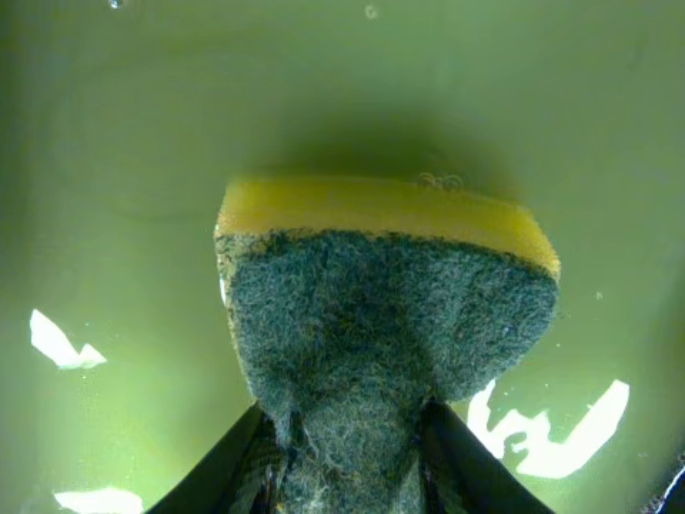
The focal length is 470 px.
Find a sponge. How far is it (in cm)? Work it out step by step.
Pixel: (388, 291)
Opposite edges: (233, 344), (534, 344)
Size in pixels = 534 - 233 = 301 px
Actual size: about 5.0 cm
Depth = focal length * actual size / size in pixels = 470 * 5.0 / 301 = 7.8 cm
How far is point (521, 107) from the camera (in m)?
0.083
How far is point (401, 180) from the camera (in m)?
0.087
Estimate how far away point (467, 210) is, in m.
0.079
